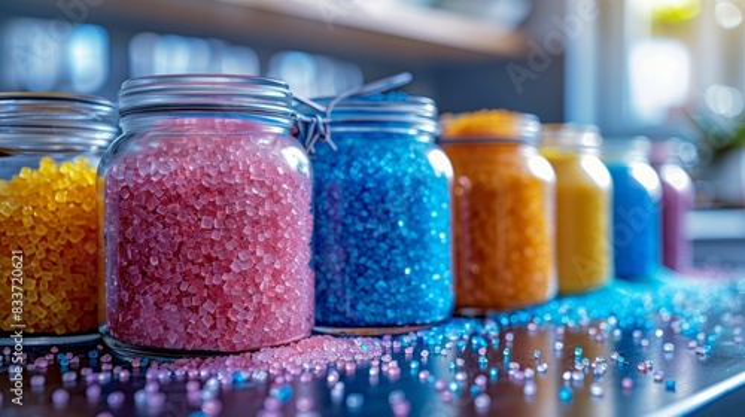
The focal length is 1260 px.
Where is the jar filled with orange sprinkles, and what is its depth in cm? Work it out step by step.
Position in the image: (499, 210)
Edges: (492, 110), (508, 309)
Apparent size = √((508 − 492)² + (309 − 110)²) = 200 px
Physical size ≈ 10.7 cm
Depth = focal length × physical size / apparent size = 1260 × 10.7 / 200 = 67.4 cm
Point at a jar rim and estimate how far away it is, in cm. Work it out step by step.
Position in the image: (206, 94)
Edges: (119, 93), (292, 97)
Apparent size = √((292 − 119)² + (97 − 93)²) = 173 px
Physical size ≈ 7.4 cm
Depth = focal length × physical size / apparent size = 1260 × 7.4 / 173 = 53.9 cm
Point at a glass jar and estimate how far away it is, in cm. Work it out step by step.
Position in the image: (207, 218)
Edges: (204, 352), (207, 75)
Apparent size = √((207 − 204)² + (352 − 75)²) = 277 px
Physical size ≈ 11.7 cm
Depth = focal length × physical size / apparent size = 1260 × 11.7 / 277 = 53.2 cm
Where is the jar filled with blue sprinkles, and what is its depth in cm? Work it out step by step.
Position in the image: (383, 218)
Edges: (380, 331), (383, 96)
Apparent size = √((383 − 380)² + (331 − 96)²) = 235 px
Physical size ≈ 11.1 cm
Depth = focal length × physical size / apparent size = 1260 × 11.1 / 235 = 59.5 cm
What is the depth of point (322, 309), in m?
0.597
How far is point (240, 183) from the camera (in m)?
0.531
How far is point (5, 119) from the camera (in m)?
0.575
